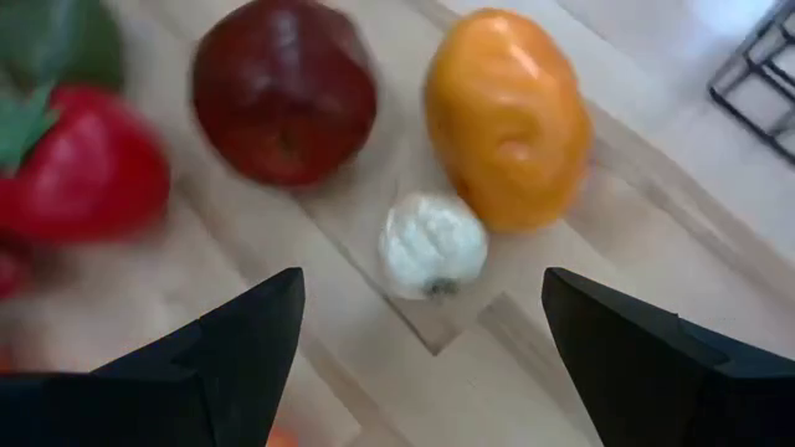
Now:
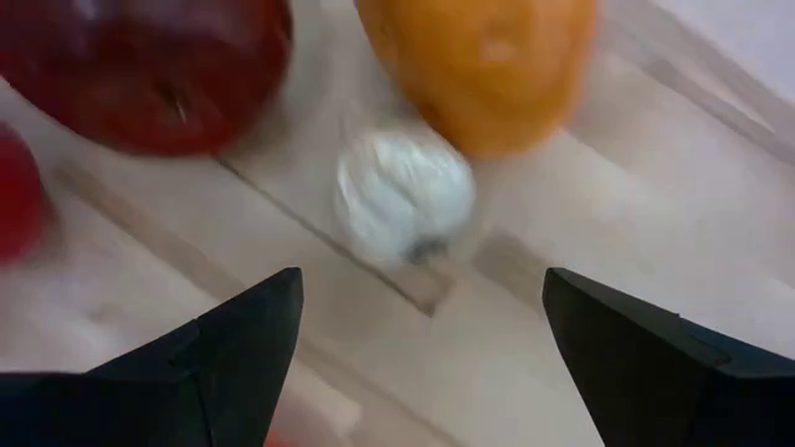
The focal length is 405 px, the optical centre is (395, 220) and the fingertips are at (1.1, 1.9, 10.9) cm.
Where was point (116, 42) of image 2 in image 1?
[267, 103]
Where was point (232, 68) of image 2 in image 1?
[332, 131]
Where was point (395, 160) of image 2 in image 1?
[430, 213]
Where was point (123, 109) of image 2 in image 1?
[254, 144]
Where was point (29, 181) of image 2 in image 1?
[160, 183]
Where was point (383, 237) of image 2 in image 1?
[410, 271]
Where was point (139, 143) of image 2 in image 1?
[254, 168]
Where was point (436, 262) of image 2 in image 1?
[450, 314]
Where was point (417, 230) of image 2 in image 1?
[437, 272]
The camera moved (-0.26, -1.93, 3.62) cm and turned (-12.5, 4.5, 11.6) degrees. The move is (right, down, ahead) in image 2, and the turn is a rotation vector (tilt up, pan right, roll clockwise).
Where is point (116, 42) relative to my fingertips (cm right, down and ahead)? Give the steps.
Same point in image 1: (267, 103)
Lens distortion: small
With the camera's turn undone = (267, 103) rotated by (12.5, -4.5, -11.6) degrees = (185, 30)
Parallax in x = 185 - 116 = 69 px
Pixels from centre = 185 - 395 = -210 px
Depth = (focal length × move right - pixels from centre × move ahead) / parallax = (405 × (-0.26) - (-210) × 3.62) / 69 = (-105.3 - (-760.2)) / 69 = 654.9 / 69 = 9.5 cm
Right of the camera = (x - centre x) × depth / focal length = (116 - 395) × 9.5 / 405 = -6.5 cm
Down from the camera = (y - centre y) × depth / focal length = (42 - 220) × 9.5 / 405 = -4.2 cm
From the fingertips = (right, down, depth) - fingertips = (-6.5, -4.2, 9.5) - (1.1, 1.9, 10.9) = (-7.6, -6.1, -1.4) cm
Between the fingers? no
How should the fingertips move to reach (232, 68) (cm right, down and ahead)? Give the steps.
Same point in image 1: (332, 131)
Lens distortion: small
With the camera's turn undone = (332, 131) rotated by (12.5, -4.5, -11.6) degrees = (265, 50)
Parallax in x = 265 - 232 = 33 px
Pixels from centre = 265 - 395 = -130 px
Depth = (focal length × move right - pixels from centre × move ahead) / parallax = (405 × (-0.26) - (-130) × 3.62) / 33 = (-105.3 - (-470.6)) / 33 = 365.3 / 33 = 11.1 cm
Right of the camera = (x - centre x) × depth / focal length = (232 - 395) × 11.1 / 405 = -4.5 cm
Down from the camera = (y - centre y) × depth / focal length = (68 - 220) × 11.1 / 405 = -4.2 cm
From the fingertips = (right, down, depth) - fingertips = (-4.5, -4.2, 11.1) - (1.1, 1.9, 10.9) = (-5.6, -6.1, 0.2) cm
Between the fingers? no
